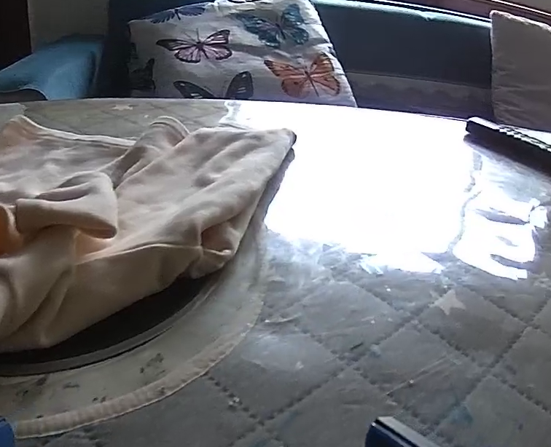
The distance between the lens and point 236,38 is 158.1 cm.
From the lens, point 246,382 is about 23.4 cm away.
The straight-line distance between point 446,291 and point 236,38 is 141.9 cm.
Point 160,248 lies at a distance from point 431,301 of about 15.7 cm.
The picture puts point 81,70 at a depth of 150.6 cm.
